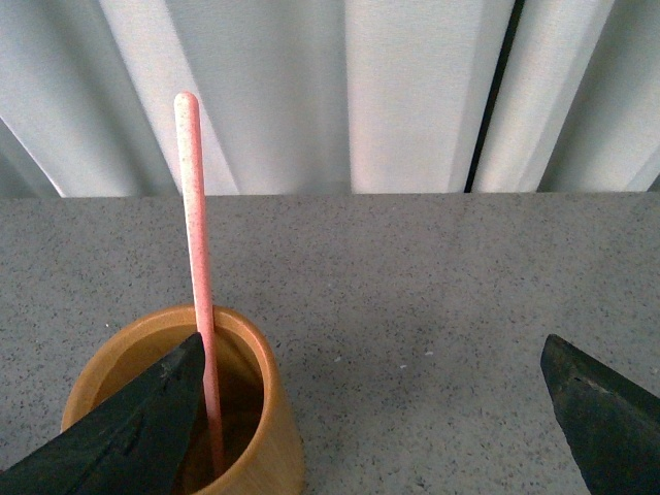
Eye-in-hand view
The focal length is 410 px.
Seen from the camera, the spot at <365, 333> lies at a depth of 0.319 metres.
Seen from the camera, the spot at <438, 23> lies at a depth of 0.292 metres.
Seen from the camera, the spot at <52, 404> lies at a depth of 0.292 metres.
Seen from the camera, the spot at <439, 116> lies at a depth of 0.353 metres.
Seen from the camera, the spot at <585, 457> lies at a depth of 0.084 metres.
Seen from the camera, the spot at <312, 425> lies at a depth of 0.274 metres.
